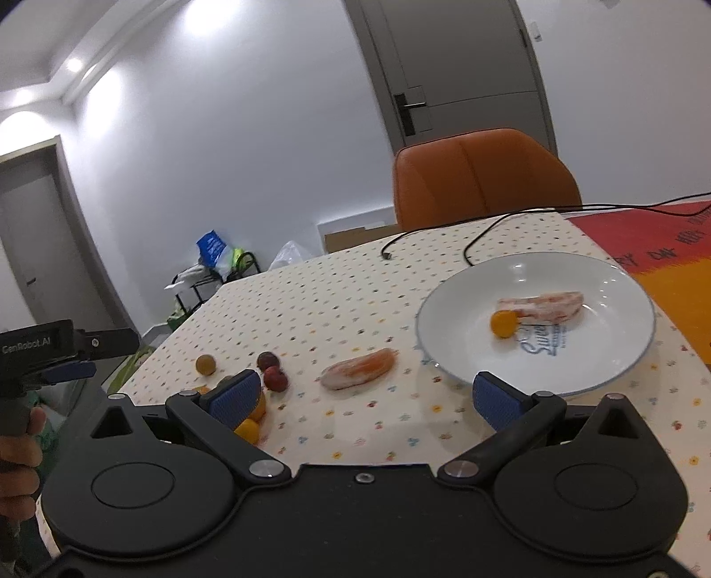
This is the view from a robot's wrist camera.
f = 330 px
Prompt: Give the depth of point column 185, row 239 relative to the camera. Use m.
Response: 2.06 meters

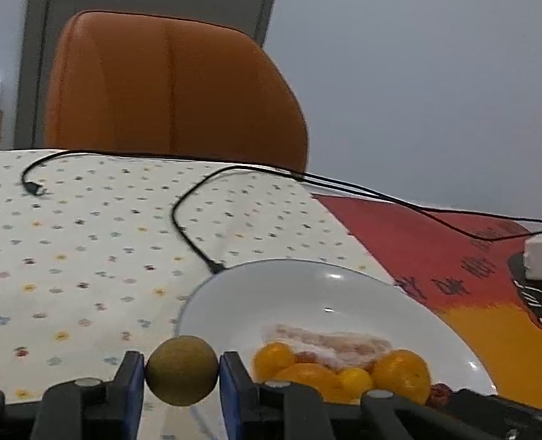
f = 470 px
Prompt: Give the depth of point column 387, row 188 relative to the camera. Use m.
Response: 1.19 meters

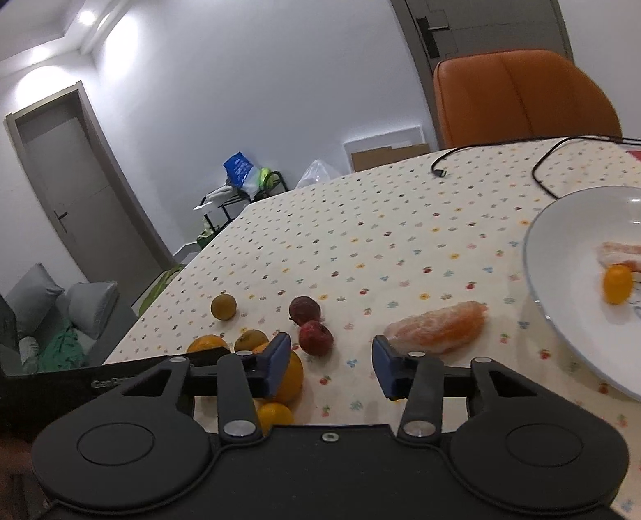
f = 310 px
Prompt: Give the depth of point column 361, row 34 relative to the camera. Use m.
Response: 1.27 meters

